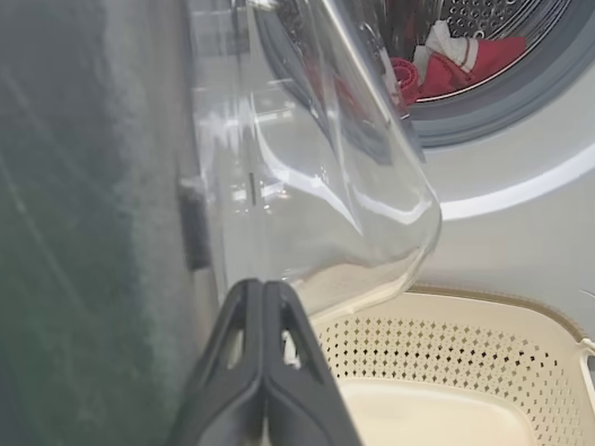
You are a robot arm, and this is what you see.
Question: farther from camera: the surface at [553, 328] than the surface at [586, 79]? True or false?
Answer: True

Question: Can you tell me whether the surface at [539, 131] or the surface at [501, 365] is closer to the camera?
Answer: The surface at [539, 131]

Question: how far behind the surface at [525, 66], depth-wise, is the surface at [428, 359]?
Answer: 11.5 centimeters

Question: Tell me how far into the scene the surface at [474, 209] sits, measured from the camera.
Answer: 53.1 centimeters

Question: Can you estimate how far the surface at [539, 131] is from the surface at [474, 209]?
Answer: 8.8 centimeters

